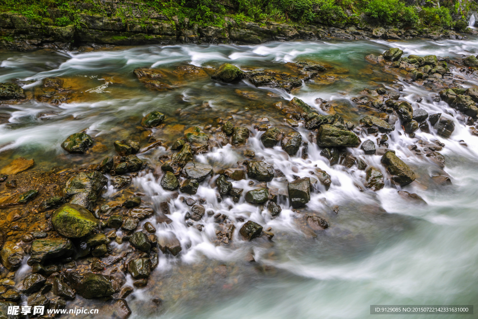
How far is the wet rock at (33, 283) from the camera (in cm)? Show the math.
Edges: (21, 289), (45, 277)
Physical size: about 38.4 cm
Size in the image = sqrt((45 - 21)^2 + (289 - 277)^2) = 27 px
Focal length: about 250 px
Depth = focal length * physical size / size in the image = 250 * 38.4 / 27 = 355.6 cm
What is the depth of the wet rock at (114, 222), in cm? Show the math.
Edges: (107, 221), (123, 221)
Physical size: about 27.6 cm
Size in the image = 123 - 107 = 16 px
Depth = focal length * physical size / size in the image = 250 * 27.6 / 16 = 431.2 cm
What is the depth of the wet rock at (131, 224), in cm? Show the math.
Edges: (122, 224), (137, 224)
Physical size: about 28.2 cm
Size in the image = 137 - 122 = 15 px
Depth = focal length * physical size / size in the image = 250 * 28.2 / 15 = 470.0 cm
